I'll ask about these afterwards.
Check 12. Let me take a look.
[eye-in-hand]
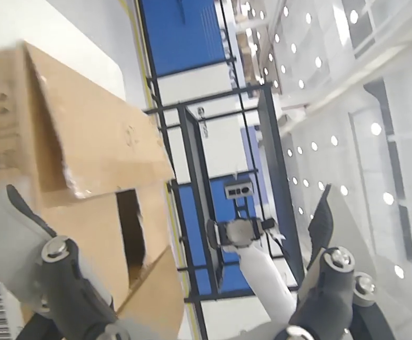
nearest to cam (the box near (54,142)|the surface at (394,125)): the box near (54,142)
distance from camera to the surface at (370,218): 504.0cm
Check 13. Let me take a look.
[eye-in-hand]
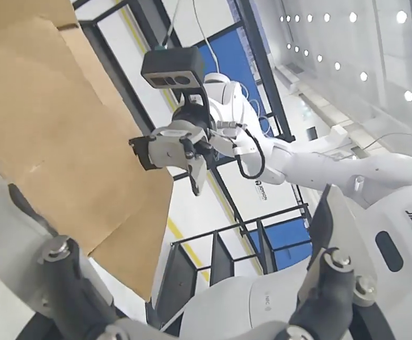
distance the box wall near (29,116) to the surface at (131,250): 20.8cm
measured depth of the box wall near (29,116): 26.4cm
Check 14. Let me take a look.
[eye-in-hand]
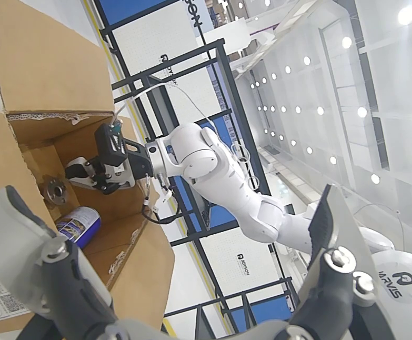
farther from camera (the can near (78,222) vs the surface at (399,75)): the surface at (399,75)
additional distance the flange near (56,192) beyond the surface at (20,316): 20.6cm
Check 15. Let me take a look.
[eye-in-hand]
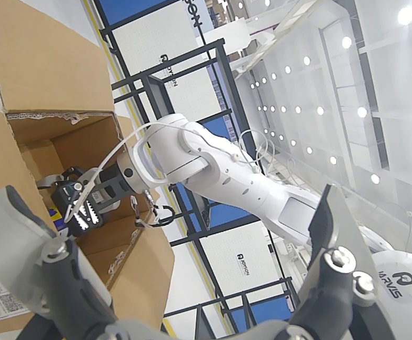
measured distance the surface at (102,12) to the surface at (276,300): 461.0cm
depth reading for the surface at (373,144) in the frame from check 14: 496.3cm
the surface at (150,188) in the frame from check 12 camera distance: 41.0cm
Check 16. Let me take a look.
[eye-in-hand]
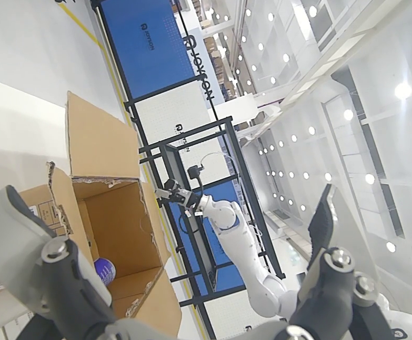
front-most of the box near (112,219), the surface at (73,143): the surface at (73,143)
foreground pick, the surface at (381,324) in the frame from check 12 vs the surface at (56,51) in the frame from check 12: the surface at (381,324) in the frame from check 12
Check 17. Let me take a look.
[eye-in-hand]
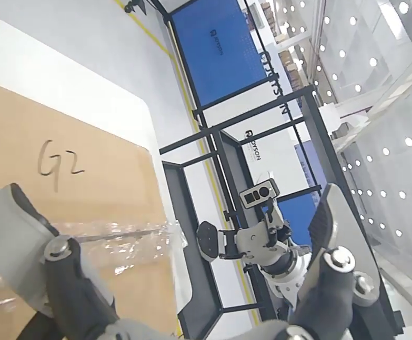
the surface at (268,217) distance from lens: 35.9cm
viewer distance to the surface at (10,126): 17.2cm
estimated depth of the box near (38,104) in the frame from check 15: 27.7cm
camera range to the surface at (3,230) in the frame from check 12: 8.0cm
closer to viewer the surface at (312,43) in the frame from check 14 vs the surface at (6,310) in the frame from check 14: the surface at (6,310) in the frame from check 14
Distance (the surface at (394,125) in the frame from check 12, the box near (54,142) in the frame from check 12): 561.9cm
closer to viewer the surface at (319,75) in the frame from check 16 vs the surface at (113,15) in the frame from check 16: the surface at (113,15) in the frame from check 16
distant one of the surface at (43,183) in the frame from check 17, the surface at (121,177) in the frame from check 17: the surface at (121,177) in the frame from check 17
